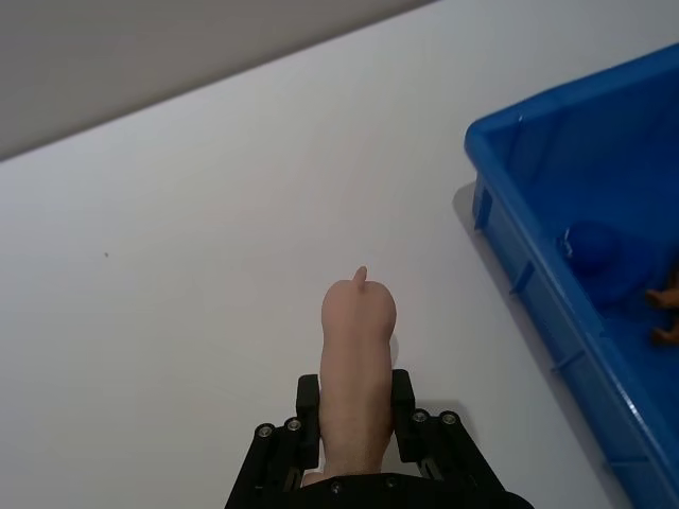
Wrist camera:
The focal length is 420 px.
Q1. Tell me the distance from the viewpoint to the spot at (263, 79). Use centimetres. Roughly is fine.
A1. Depth: 34 centimetres.

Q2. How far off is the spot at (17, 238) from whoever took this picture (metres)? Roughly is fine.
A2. Looks like 0.30 metres.

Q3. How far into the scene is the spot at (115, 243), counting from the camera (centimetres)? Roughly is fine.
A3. The spot at (115, 243) sits about 29 centimetres away.

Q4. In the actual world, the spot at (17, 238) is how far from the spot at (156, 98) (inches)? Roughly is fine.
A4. Somewhere around 6 inches.

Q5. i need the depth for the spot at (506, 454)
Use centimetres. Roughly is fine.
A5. The spot at (506, 454) sits about 21 centimetres away.

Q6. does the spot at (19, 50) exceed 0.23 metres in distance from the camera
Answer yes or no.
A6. Yes.

